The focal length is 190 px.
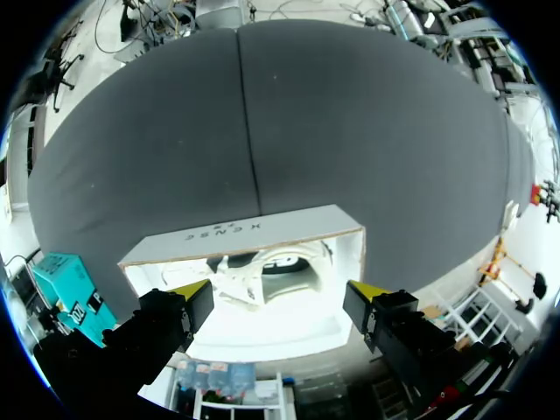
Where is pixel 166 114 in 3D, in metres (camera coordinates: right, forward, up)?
(-0.191, 0.232, 0.168)

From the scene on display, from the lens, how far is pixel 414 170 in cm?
30.0

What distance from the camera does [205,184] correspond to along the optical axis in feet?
0.92

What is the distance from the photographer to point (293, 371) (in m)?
1.89

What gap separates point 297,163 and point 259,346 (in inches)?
15.75

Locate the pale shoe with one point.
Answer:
(262, 272)

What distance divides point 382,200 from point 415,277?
0.957 ft

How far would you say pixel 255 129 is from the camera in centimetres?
25.9

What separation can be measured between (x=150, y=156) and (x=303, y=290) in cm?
33.0

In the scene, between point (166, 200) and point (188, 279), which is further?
point (166, 200)

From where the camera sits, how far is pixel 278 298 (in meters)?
0.24

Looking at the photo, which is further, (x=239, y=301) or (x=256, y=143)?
(x=256, y=143)

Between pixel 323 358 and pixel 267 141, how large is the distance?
257.0 centimetres

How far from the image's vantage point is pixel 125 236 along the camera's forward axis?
29.3 centimetres

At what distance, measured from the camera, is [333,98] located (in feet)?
0.82

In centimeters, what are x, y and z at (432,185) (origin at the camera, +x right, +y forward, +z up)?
(34.9, 31.5, 6.6)

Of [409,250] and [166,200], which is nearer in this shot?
[166,200]

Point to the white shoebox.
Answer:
(262, 228)

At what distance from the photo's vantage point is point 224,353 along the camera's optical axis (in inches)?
12.98
